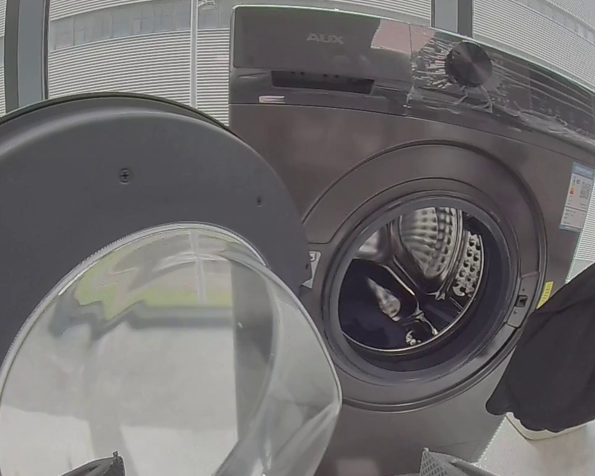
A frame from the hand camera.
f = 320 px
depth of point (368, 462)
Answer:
Looks like 57.1 cm.
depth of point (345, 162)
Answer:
Looks like 40.8 cm.
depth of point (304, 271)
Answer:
Looks like 38.1 cm.
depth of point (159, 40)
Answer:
Looks like 104.2 cm.
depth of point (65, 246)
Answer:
Looks like 14.1 cm.
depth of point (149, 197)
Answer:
Looks like 18.4 cm.
